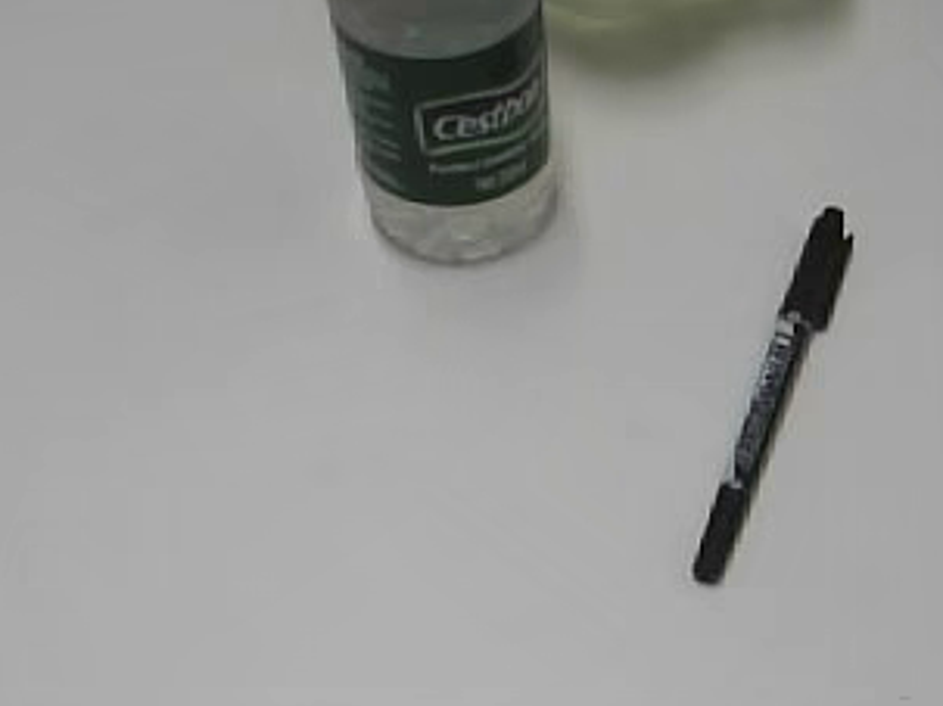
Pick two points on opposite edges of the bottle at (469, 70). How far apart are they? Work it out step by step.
Real size ≈ 5.5 cm
Opposite edges: (346, 79), (544, 66)
Size in pixels = √((544 − 346)² + (79 − 66)²) = 198 px
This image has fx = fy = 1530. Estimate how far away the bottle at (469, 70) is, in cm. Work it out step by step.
Depth = focal length × real size ÷ size in pixels = 1530 × 5.5 ÷ 198 = 42.5 cm
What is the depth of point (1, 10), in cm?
53.4
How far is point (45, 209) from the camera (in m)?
0.480
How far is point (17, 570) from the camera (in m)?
0.405
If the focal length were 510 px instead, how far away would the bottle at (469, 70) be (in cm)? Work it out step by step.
Depth = focal length × real size ÷ size in pixels = 510 × 5.5 ÷ 198 = 14.2 cm
